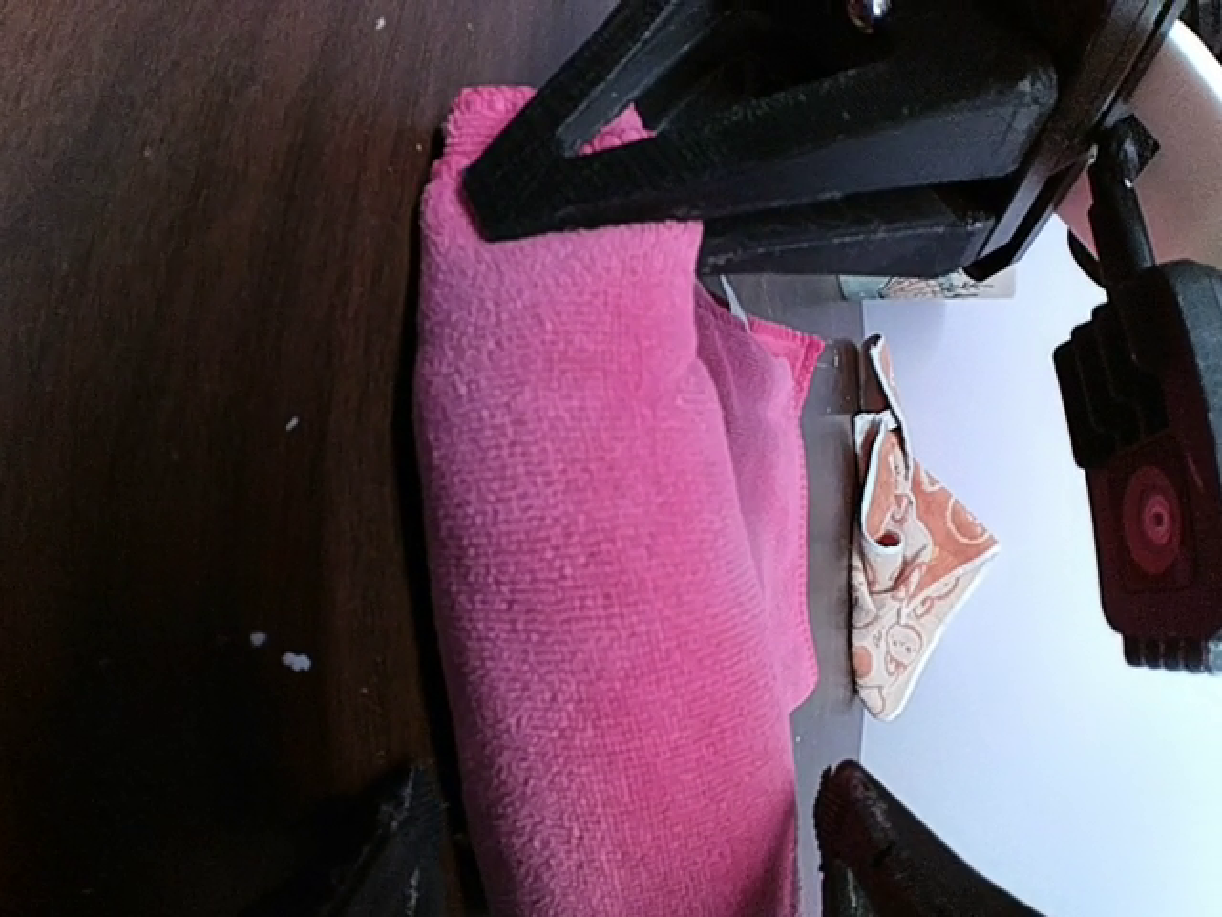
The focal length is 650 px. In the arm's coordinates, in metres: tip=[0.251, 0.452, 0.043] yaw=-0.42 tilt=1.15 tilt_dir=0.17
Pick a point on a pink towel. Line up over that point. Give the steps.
Pink towel: pixel (608, 438)
Where the gripper would land: (630, 801)
Offset right in the image ≈ -0.015 m
Offset up in the image ≈ 0.056 m
Image right, in the arm's axes = (cos(yaw), sin(yaw)) = (cos(-0.42), sin(-0.42)) = (0.913, -0.408)
Image up, in the arm's axes = (-sin(yaw), cos(yaw)) = (0.408, 0.913)
Move = offset right × image right + offset up × image up = -0.015 × (0.913, -0.408) + 0.056 × (0.408, 0.913) = (0.009, 0.057) m
Target = tip + move = (0.251, 0.452) + (0.009, 0.057) = (0.260, 0.509) m
Distance to move = √(0.009² + 0.057²) = 0.058 m
Already lined up (within 0.02 m)? 0.058 ≥ 0.02, so no
